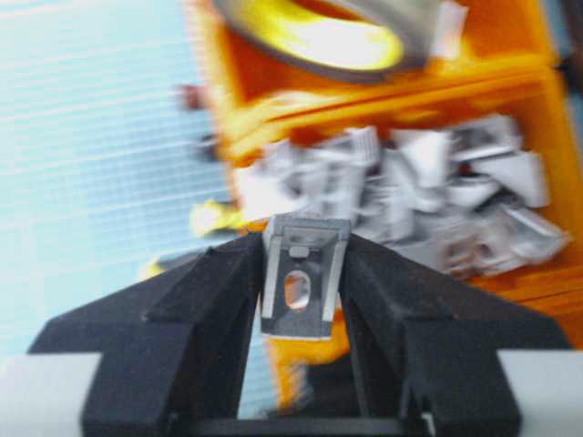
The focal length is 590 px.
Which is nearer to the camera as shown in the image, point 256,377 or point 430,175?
point 430,175

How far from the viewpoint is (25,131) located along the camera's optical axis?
0.538 m

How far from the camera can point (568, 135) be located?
0.274 m

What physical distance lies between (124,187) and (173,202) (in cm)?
4.7

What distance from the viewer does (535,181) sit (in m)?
0.294

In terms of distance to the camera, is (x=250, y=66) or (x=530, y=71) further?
(x=250, y=66)

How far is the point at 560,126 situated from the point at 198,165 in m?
0.345

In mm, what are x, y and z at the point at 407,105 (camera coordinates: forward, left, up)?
(270, -54, 56)

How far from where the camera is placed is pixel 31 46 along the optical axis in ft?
1.776

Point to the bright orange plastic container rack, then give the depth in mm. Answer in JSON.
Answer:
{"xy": [559, 150], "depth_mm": 276}

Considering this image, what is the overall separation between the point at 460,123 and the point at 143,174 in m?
0.328

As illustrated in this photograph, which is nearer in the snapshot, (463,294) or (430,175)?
(463,294)

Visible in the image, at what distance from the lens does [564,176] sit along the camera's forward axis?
27.8 centimetres

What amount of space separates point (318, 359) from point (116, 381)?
0.705ft

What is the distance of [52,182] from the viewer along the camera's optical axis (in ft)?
1.766

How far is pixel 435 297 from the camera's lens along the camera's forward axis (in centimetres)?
9.1

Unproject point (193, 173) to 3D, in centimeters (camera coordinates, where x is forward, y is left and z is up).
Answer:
(54.7, 8.7, 5.0)

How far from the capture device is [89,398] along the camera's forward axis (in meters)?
0.064
